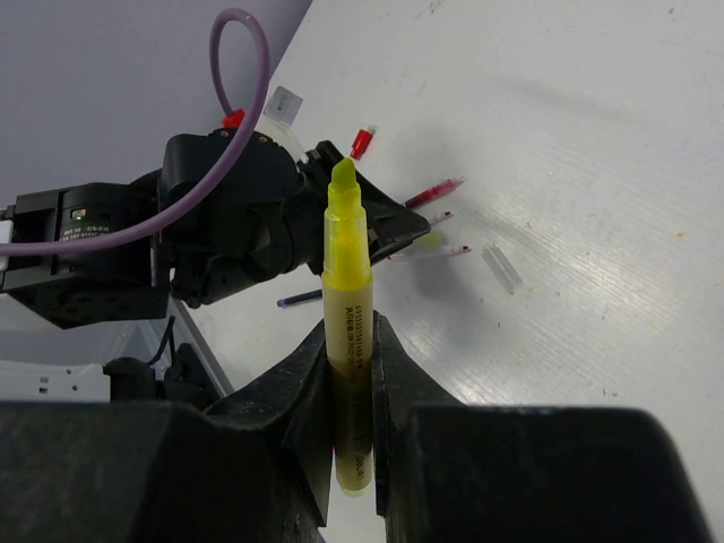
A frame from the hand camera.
Looking at this photo, what's the depth of pixel (562, 36)? [millimetres] Roughly is fine. 395 millimeters
How much distance separates the camera from pixel (369, 93)? [millimetres] Roughly is fine. 537 millimeters
Of pixel (240, 258) and pixel (155, 365), which sits deeper in the scene? Pixel (155, 365)
Calculate the distance from pixel (369, 93) to pixel (562, 36). [millimetres] Roughly is fine. 225 millimeters
Which one is closer to the lens, pixel (683, 326) or pixel (278, 170), in this image? Pixel (278, 170)
